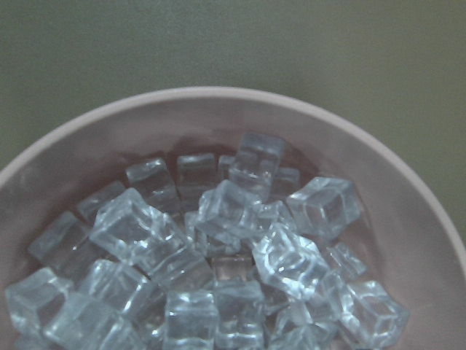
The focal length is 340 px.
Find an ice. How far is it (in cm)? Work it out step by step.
Location: (324, 207)
Edge pixels: (295, 220), (355, 194)
Span in pixels = √((355 - 295)² + (220 - 194)²) = 65 px
Actual span ≈ 3.1 cm
Distance = focal length × actual span / span in pixels = 340 × 3.1 / 65 = 16.2 cm
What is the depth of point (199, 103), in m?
0.118
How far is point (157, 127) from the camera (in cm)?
13.5
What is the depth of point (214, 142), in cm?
16.6
